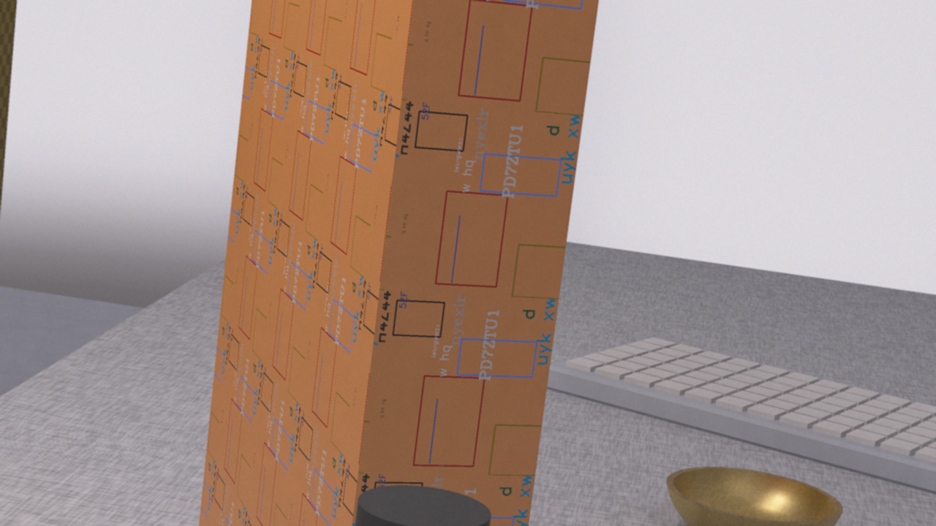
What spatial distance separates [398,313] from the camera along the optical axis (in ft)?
1.743

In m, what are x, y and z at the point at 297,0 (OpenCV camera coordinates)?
(-0.057, -0.088, 0.631)

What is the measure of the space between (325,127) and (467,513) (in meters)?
0.204

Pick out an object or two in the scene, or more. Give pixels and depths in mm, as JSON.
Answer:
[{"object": "keyboard", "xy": [760, 407], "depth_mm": 1024}]

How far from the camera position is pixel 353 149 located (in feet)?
1.837

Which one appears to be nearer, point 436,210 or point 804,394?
point 436,210

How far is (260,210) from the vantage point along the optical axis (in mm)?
665

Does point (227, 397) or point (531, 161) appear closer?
point (531, 161)

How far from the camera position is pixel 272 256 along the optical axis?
646 mm

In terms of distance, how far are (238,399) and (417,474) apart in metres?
0.155

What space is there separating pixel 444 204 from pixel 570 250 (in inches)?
40.27

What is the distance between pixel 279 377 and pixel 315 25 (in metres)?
0.118

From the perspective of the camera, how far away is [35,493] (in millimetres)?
789

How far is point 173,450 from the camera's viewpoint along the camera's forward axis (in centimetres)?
87.2

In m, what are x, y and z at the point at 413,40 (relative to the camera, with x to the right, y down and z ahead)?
(-0.015, -0.061, 0.516)

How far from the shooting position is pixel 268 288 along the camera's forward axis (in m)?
0.648

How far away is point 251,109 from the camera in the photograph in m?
0.687

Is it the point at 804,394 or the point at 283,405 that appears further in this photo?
the point at 804,394
